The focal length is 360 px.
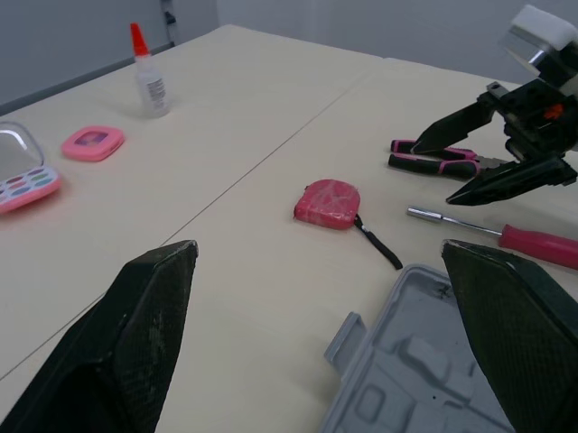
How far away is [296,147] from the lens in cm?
45.6

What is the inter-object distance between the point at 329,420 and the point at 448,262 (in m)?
0.15

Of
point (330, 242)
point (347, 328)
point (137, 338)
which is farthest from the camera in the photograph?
point (330, 242)

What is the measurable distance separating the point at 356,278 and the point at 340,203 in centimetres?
8.4

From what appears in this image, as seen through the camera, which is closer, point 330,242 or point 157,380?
point 157,380

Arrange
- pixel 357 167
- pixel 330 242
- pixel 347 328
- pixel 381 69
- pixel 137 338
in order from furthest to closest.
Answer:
pixel 381 69 → pixel 357 167 → pixel 330 242 → pixel 347 328 → pixel 137 338

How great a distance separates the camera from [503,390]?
7.4cm

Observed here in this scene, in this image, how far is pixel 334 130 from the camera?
48.5 centimetres

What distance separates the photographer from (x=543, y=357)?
0.06m

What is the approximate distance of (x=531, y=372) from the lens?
6.6cm

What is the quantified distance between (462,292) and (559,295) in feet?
0.09

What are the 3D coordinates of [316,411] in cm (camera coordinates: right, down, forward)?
(1.6, 12.2, 22.2)

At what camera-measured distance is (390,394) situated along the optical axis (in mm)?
223

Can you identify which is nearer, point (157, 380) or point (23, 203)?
point (157, 380)

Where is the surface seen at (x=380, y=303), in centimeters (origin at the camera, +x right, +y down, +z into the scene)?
(7.0, 6.7, 28.0)

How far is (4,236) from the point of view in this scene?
1.145ft

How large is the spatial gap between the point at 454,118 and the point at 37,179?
440 millimetres

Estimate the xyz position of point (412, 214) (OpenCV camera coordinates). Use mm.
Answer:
(120, -4, 353)

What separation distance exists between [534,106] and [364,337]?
0.685 feet

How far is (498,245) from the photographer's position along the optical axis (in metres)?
0.32

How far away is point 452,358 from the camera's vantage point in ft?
0.79

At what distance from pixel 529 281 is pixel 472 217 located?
313mm

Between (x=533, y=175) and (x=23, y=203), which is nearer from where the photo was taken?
(x=533, y=175)
